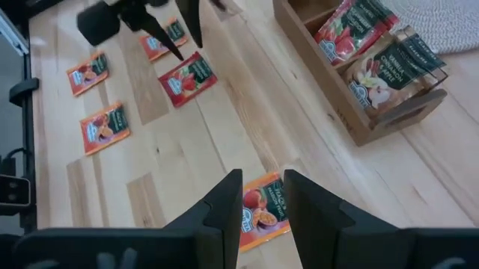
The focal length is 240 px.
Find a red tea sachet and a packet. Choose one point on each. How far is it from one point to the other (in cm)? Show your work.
Red tea sachet: pixel (190, 78), depth: about 36.3 cm
Packet: pixel (265, 223), depth: about 26.6 cm
Difference in the image plane: about 20.9 cm
Depth difference = 36.3 - 26.6 = 9.7 cm
Straight-line distance = sqrt(difference in the image plane^2 + depth difference^2) = sqrt(20.9^2 + 9.7^2) = 23.0 cm
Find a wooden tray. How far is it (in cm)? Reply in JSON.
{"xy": [300, 30], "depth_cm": 30.1}
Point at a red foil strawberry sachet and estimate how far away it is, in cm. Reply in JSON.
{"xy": [361, 19], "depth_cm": 26.7}
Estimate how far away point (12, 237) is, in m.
0.325
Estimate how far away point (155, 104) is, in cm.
36.6
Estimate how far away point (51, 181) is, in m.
0.356
